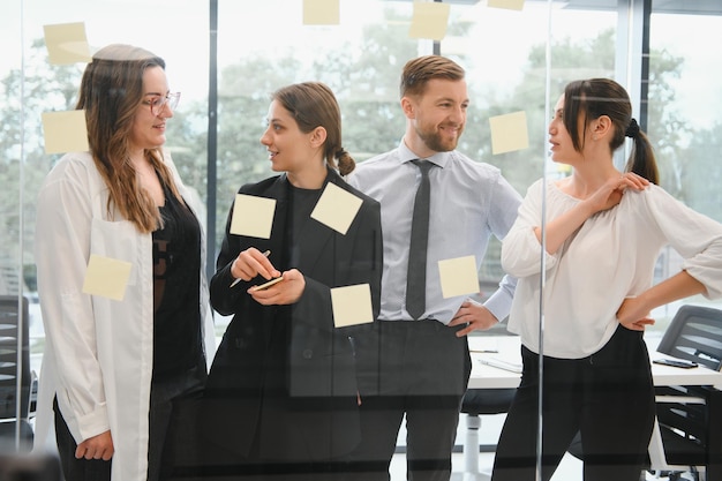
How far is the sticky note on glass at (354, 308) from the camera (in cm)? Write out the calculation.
Opposite edges: (349, 285), (354, 325)
True size ≈ 11.8 cm
Size in pixels = √((354 - 349)² + (325 - 285)²) = 40 px
Focal length ≈ 720 px
Depth = focal length × true size / size in pixels = 720 × 11.8 / 40 = 212.4 cm
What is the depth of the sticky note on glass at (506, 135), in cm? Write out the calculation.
Opposite edges: (506, 113), (511, 152)
True size ≈ 12.2 cm
Size in pixels = √((511 - 506)² + (152 - 113)²) = 39 px
Depth = focal length × true size / size in pixels = 720 × 12.2 / 39 = 225.2 cm
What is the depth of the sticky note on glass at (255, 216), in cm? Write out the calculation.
Opposite edges: (231, 213), (273, 220)
True size ≈ 12.2 cm
Size in pixels = √((273 - 231)² + (220 - 213)²) = 43 px
Depth = focal length × true size / size in pixels = 720 × 12.2 / 43 = 204.3 cm
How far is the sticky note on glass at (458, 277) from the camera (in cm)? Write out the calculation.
Opposite edges: (456, 257), (461, 296)
True size ≈ 11.9 cm
Size in pixels = √((461 - 456)² + (296 - 257)²) = 39 px
Depth = focal length × true size / size in pixels = 720 × 11.9 / 39 = 219.7 cm
